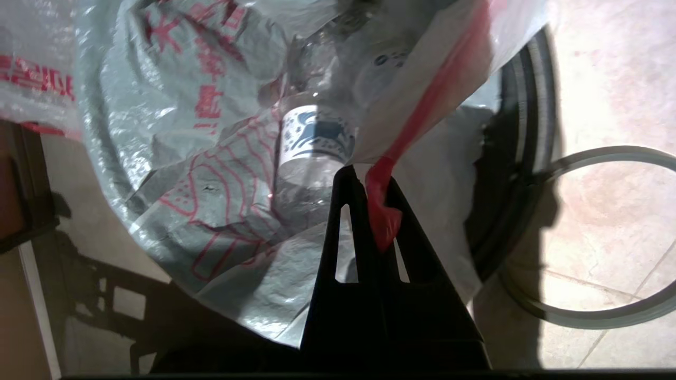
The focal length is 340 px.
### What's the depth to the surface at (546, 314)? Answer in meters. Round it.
approximately 0.50 meters

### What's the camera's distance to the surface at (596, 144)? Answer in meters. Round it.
approximately 0.39 meters

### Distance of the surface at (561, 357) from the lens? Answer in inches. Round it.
approximately 20 inches

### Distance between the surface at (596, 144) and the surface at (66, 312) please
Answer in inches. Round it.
approximately 40 inches

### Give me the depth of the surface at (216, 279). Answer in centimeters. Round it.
approximately 22 centimeters

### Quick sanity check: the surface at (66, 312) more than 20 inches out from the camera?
yes

